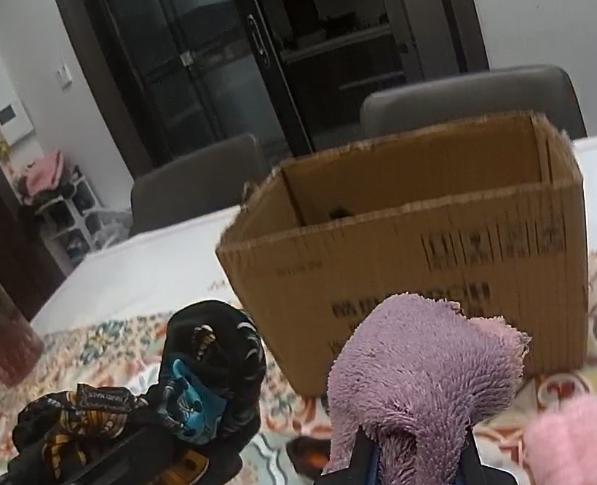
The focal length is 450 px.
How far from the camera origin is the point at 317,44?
351.8 centimetres

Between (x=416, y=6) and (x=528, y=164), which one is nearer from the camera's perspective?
(x=528, y=164)

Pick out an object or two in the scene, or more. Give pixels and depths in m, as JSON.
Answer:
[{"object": "towel", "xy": [420, 383], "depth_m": 0.103}]

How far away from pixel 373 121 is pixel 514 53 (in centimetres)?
79.5

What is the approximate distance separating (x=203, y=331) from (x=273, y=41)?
5.358ft

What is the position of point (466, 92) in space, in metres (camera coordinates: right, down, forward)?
(0.260, -0.255, 0.676)

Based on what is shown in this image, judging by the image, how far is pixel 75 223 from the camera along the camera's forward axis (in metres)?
2.03

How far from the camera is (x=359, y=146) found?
15.11 inches

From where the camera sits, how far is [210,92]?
1.79 meters

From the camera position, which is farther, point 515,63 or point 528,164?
point 515,63

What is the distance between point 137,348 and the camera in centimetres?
57.2

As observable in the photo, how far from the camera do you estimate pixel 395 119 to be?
0.74 m

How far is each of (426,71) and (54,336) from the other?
147.6cm

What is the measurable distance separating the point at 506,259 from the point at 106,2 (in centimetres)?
208.9

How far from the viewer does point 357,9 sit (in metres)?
3.35

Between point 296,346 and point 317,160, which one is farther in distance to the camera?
point 317,160

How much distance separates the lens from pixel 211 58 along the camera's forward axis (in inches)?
67.21

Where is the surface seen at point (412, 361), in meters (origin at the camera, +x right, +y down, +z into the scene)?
(0.030, 0.031, 0.113)
